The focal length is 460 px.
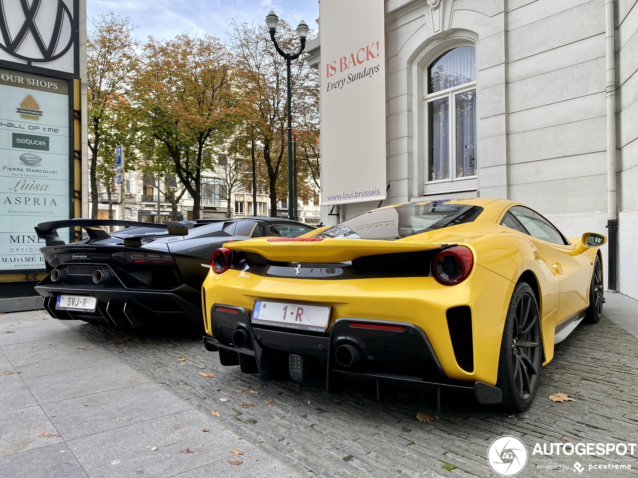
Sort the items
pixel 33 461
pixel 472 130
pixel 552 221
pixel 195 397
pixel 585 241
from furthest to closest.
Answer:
pixel 472 130, pixel 552 221, pixel 585 241, pixel 195 397, pixel 33 461

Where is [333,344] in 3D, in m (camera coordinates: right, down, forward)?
(0.08, 0.55, 2.39)

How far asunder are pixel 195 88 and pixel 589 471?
2435 centimetres

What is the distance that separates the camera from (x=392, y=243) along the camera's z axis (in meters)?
2.30

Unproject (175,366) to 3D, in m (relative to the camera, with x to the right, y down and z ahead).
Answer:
(-1.18, 1.05, 3.79)

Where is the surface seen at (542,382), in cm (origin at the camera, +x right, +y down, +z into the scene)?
(153, 98, 314)

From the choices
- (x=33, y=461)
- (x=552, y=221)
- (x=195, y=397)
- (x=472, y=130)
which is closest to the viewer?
(x=33, y=461)

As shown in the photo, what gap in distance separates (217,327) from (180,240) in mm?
1781

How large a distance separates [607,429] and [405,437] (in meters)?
1.05

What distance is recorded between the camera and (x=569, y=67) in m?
7.87

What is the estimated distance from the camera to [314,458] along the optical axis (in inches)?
85.4

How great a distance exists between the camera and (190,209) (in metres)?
57.6

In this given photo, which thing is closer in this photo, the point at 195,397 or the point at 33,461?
the point at 33,461

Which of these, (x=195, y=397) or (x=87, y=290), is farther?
(x=87, y=290)

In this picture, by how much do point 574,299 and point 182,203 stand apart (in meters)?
57.0

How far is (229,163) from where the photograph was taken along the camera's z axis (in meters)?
39.3

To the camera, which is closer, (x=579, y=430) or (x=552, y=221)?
(x=579, y=430)

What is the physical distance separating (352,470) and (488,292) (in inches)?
41.1

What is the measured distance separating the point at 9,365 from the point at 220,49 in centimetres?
2334

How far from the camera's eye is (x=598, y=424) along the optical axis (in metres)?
2.45

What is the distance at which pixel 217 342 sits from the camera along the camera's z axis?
310 centimetres

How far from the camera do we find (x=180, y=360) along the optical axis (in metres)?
3.95

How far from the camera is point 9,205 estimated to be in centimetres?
719
